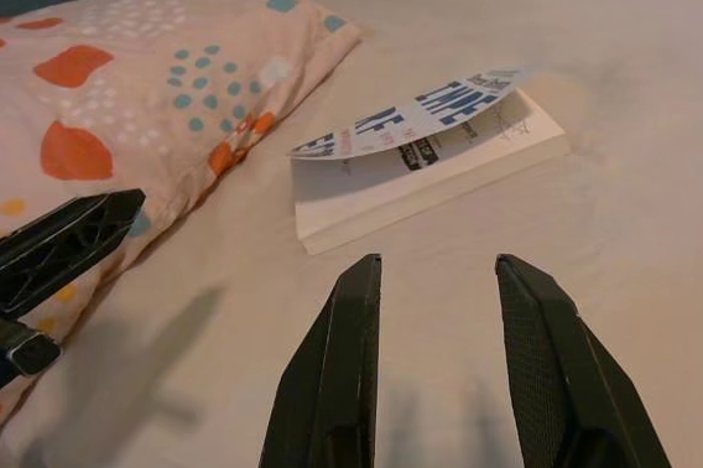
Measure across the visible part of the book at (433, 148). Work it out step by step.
Actual size ≈ 19.2 cm
Endpoints: (296, 205), (539, 106)
Size in the image = √((539 - 296)² + (205 - 106)²) = 262 px
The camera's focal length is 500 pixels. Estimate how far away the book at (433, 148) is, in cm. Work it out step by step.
Distance = focal length × actual size / size in the image = 500 × 19.2 / 262 = 36.6 cm
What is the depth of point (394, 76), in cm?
50.5
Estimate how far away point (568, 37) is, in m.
0.432
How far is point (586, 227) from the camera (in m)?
0.272
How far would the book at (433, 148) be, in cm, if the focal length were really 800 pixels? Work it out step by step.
Distance = focal length × actual size / size in the image = 800 × 19.2 / 262 = 58.6 cm
